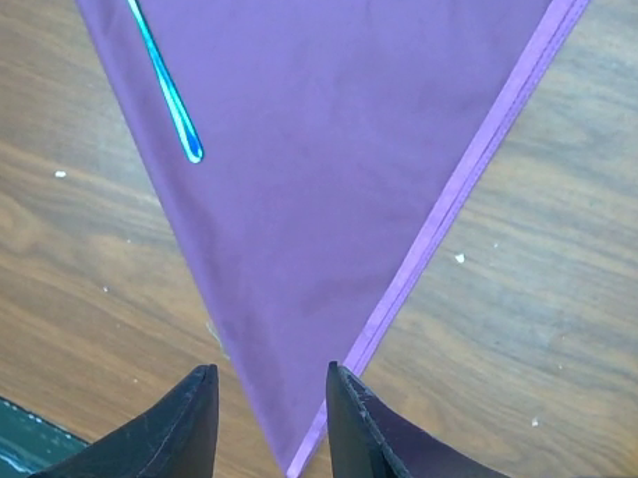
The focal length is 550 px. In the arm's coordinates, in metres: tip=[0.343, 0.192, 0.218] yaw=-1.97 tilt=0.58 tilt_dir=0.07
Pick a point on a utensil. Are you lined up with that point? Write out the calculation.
Utensil: at (160, 80)
Going straight down, the gripper lands at: (371, 220)
Offset right in the picture: about -0.133 m
Offset up in the picture: about 0.081 m
Picture right, in the arm's axes = (cos(yaw), sin(yaw)) = (cos(-1.97), sin(-1.97)) = (-0.389, -0.921)
Picture up, in the arm's axes = (-sin(yaw), cos(yaw)) = (0.921, -0.389)
Move = offset right * picture right + offset up * picture up = -0.133 * (-0.389, -0.921) + 0.081 * (0.921, -0.389) = (0.126, 0.091) m
Target = tip + move = (0.343, 0.192) + (0.126, 0.091) = (0.469, 0.283) m
Length of the move = sqrt(0.126^2 + 0.091^2) = 0.155 m
Lined up (within 0.02 m)? 0.155 >= 0.02, so no
